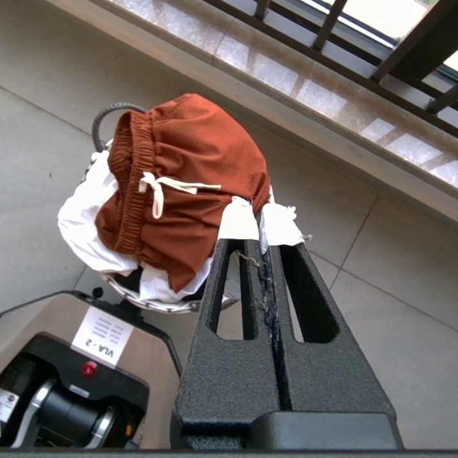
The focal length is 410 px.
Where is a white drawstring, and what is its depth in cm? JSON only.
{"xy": [190, 188], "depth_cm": 65.8}
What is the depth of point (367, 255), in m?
1.148
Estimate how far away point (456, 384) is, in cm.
112.4
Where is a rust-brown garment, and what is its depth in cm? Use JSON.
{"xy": [184, 142], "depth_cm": 66.2}
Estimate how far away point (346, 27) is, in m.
0.819
